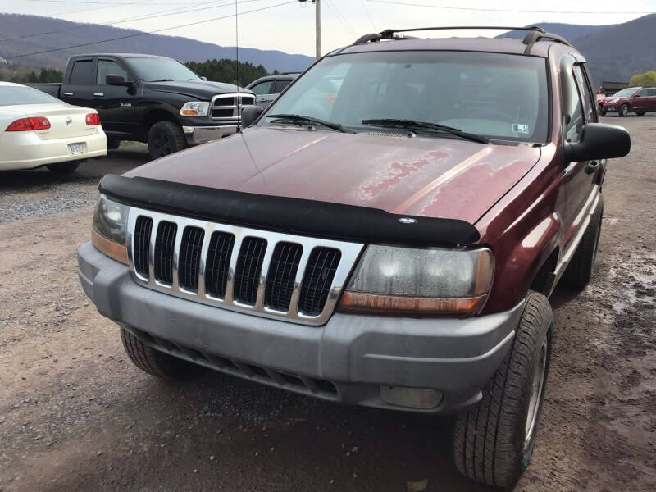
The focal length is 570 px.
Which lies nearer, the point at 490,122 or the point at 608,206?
the point at 490,122

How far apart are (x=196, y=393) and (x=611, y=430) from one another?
209cm

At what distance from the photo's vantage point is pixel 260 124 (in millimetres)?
3463

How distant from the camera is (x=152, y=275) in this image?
7.52ft

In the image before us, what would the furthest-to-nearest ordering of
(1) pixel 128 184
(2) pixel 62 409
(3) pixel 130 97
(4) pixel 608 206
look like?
(3) pixel 130 97 > (4) pixel 608 206 > (2) pixel 62 409 > (1) pixel 128 184

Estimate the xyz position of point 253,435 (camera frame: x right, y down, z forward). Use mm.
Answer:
(-349, 893, 2695)

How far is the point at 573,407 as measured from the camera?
295 cm

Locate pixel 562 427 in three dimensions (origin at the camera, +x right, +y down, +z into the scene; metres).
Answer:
(1.13, 0.88, 2.77)

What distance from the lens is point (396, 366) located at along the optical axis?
6.06 ft

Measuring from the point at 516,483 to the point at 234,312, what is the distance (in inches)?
54.2

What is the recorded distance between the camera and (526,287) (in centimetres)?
211

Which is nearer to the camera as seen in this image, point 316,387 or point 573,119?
point 316,387

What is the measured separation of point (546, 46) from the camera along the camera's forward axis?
133 inches

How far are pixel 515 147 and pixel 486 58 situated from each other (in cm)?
82

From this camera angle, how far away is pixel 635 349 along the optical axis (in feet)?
11.8

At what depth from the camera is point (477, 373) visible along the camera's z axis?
1866 millimetres

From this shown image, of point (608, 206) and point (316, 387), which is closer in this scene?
point (316, 387)

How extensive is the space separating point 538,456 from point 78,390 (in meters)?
2.34

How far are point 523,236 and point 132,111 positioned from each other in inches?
359

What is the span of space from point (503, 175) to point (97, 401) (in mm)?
2295

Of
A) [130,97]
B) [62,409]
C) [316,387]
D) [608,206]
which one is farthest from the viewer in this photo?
[130,97]

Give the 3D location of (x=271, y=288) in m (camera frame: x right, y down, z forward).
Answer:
(-0.20, 0.15, 2.01)

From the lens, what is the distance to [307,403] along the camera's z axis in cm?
298
